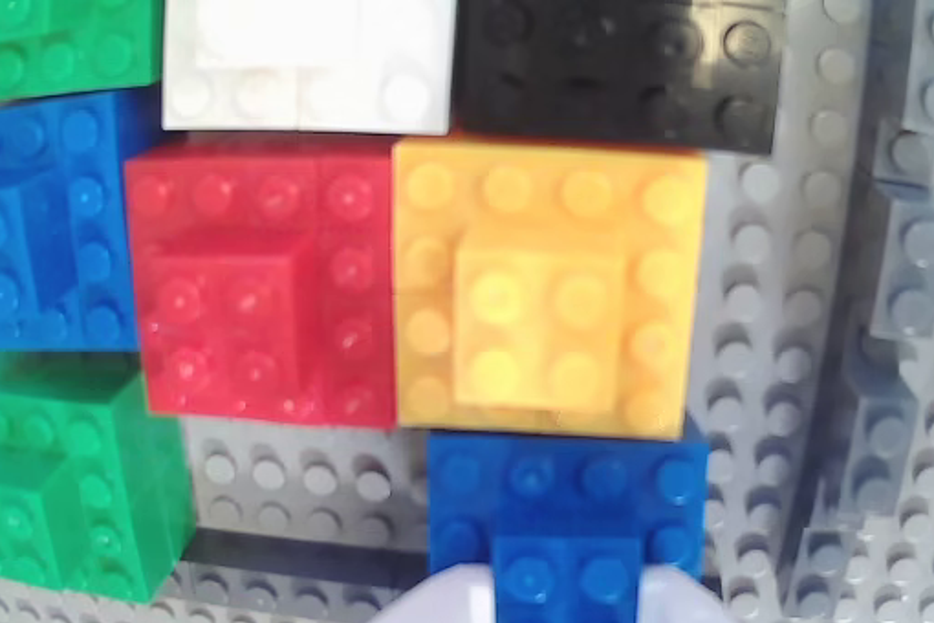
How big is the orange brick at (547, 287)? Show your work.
Actual size ≈ 3.2 cm
Edge pixels: (394, 279), (694, 295)
Size in pixels = √((694 - 394)² + (295 - 279)²) = 300 px
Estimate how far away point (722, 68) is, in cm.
9.6
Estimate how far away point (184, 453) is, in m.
0.144
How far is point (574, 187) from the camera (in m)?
0.101
